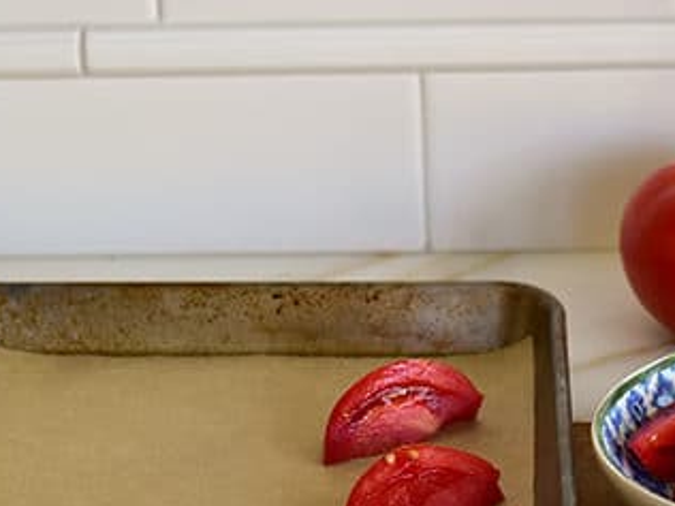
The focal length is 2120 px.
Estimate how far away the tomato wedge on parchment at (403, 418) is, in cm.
96.7
